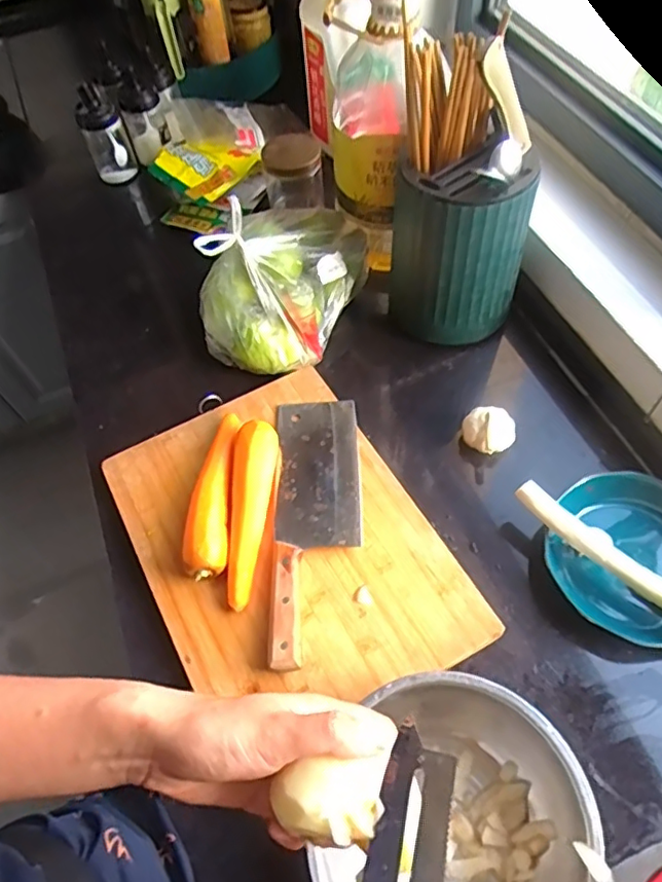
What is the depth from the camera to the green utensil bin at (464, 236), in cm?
68.9
